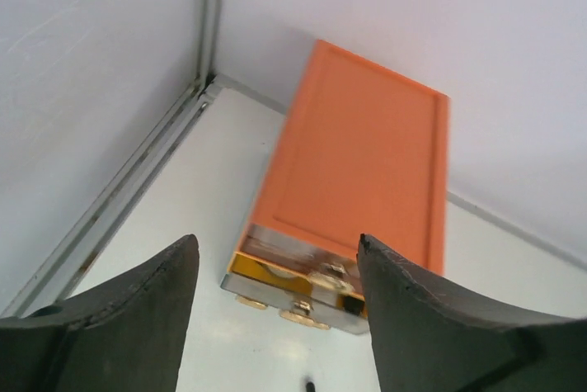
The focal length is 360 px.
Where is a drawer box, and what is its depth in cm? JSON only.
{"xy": [355, 181], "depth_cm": 30.9}
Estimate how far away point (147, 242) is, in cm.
45.5
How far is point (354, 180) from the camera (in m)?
0.310
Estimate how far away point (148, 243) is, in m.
0.454
